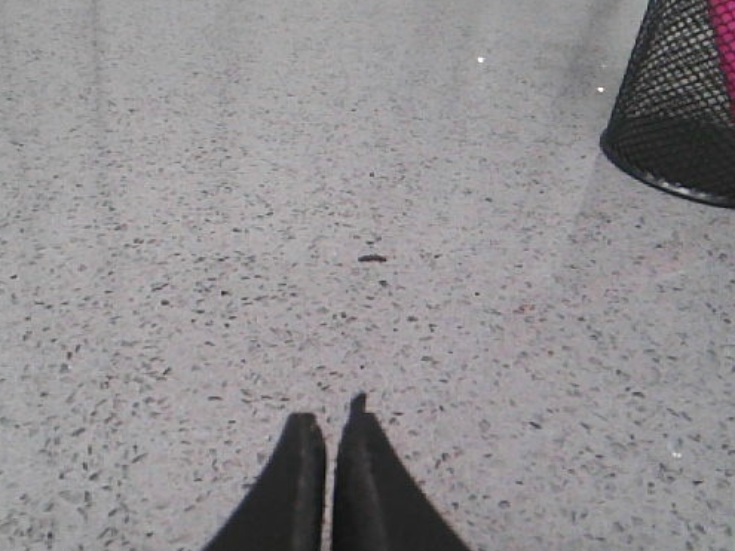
What's the depth of the bin in this frame? (in cm)
=> ~28.1 centimeters
What is the depth value of the surface at (x=30, y=355)? (in cm)
=> ~18.5 centimeters
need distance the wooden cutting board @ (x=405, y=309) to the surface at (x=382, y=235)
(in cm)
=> I'd need a view that shows the wooden cutting board, and this one doesn't.
which is deeper the surface at (x=149, y=79) or the surface at (x=86, y=498)
=> the surface at (x=149, y=79)
